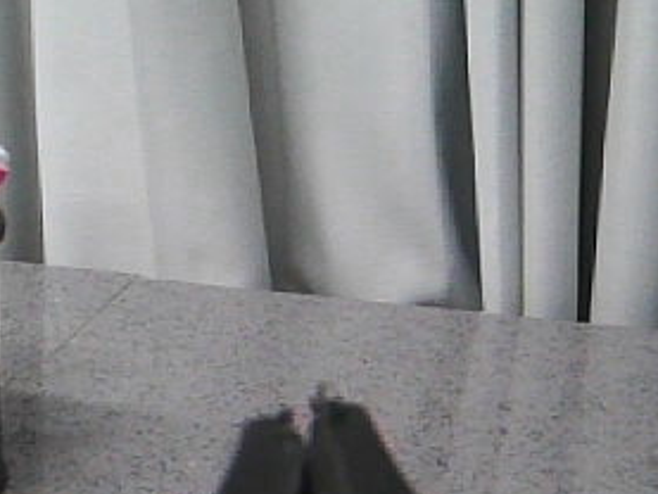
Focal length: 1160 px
**Question:** Pixel column 416, row 188 and pixel column 124, row 492: which of them is farther from the lens?
**Answer:** pixel column 416, row 188

**Question:** Please report the distance between the lens and pixel column 329, row 374.
**Answer:** about 0.526m

**Question:** Please determine how far apart pixel column 329, row 374 and pixel column 331, row 260 are.
**Answer:** about 0.139m

